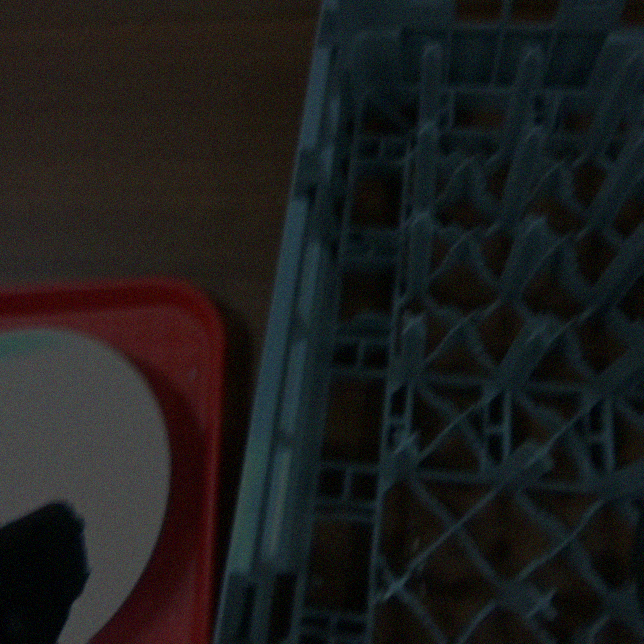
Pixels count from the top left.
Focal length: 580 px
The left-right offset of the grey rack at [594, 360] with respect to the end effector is 13.2 cm right.
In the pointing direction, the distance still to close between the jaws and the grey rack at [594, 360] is 21.4 cm.
